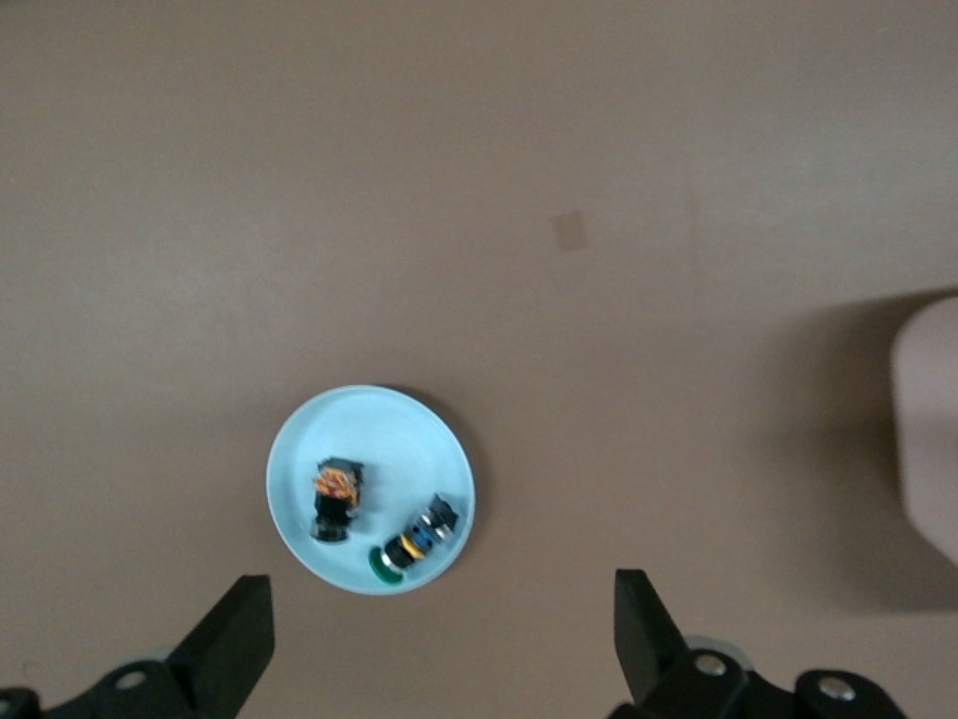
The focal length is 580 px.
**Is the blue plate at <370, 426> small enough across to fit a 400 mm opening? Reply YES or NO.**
YES

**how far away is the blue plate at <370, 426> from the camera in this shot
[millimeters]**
Around 505 mm

